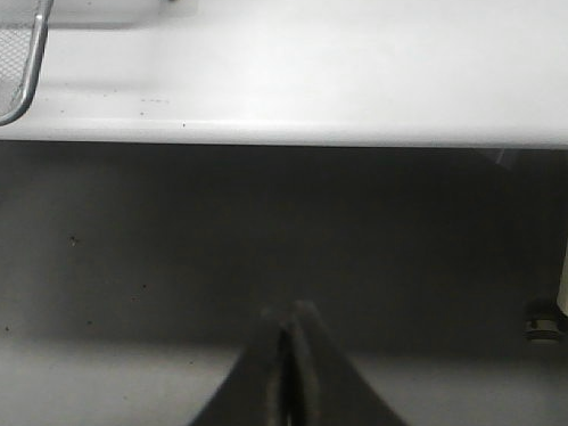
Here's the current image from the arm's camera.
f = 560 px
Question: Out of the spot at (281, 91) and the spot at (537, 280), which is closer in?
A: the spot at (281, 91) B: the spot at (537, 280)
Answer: A

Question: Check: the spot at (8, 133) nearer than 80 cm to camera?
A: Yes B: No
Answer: A

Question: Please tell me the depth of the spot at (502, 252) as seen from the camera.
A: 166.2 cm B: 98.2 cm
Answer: B

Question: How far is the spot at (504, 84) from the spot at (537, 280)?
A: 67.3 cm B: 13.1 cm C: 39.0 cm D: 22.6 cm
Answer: A

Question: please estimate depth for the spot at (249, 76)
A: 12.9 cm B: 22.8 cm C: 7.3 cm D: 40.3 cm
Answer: D

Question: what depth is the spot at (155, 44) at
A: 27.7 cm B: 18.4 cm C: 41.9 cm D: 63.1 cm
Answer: C

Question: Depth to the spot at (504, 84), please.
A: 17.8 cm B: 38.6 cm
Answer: B

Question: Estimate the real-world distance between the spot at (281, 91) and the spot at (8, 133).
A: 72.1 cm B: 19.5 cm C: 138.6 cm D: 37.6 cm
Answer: B

